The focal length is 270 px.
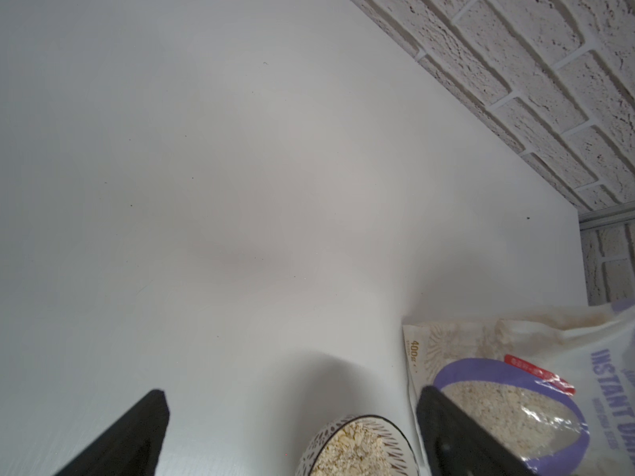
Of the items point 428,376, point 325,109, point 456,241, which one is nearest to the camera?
point 428,376

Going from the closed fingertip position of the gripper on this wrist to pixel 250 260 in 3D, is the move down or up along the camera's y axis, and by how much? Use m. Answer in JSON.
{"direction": "up", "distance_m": 0.032}

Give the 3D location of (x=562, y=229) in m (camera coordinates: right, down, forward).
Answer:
(0.508, -0.016, 0.601)

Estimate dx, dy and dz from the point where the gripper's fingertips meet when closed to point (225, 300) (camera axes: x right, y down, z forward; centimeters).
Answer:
(-7.4, 0.0, 13.4)

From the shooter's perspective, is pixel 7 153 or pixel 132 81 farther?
pixel 132 81

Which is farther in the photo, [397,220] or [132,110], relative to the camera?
[397,220]

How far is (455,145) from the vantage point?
47.1 centimetres

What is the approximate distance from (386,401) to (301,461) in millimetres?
125

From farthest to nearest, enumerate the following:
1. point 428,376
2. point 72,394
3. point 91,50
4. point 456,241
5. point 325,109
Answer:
point 456,241 → point 325,109 → point 428,376 → point 91,50 → point 72,394

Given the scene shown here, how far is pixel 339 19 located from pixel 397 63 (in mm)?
110

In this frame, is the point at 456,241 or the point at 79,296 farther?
the point at 456,241

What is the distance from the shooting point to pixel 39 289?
0.552ft

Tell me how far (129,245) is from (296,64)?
0.899 ft

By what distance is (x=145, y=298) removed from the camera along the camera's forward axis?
19.9 centimetres

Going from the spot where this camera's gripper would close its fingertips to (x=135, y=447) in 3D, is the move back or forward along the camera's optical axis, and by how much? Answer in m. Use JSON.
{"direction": "back", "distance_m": 0.024}

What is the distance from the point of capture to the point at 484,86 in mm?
492

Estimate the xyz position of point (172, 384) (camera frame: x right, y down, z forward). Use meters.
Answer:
(-0.111, 0.106, 0.195)

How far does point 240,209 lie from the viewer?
25.4 cm

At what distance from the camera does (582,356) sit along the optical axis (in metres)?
0.222

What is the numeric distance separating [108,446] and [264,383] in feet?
0.594

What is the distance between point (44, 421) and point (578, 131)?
2.628ft

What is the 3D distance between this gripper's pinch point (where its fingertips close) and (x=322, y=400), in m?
0.184

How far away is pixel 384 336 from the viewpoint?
30.6 centimetres

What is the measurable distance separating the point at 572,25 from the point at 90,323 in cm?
65.2

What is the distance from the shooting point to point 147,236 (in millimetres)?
208

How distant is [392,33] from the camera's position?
448 millimetres

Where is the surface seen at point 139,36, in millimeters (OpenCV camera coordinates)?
(-168, -178, 242)
